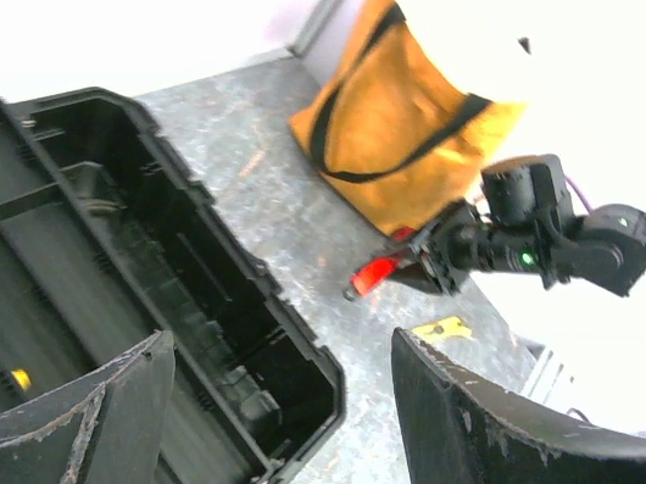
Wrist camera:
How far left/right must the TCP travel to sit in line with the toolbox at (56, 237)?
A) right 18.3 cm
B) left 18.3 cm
B
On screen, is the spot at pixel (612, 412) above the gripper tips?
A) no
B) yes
A
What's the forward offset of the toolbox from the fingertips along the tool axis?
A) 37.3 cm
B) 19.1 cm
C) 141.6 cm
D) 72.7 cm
B
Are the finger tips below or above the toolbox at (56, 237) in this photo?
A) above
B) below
B
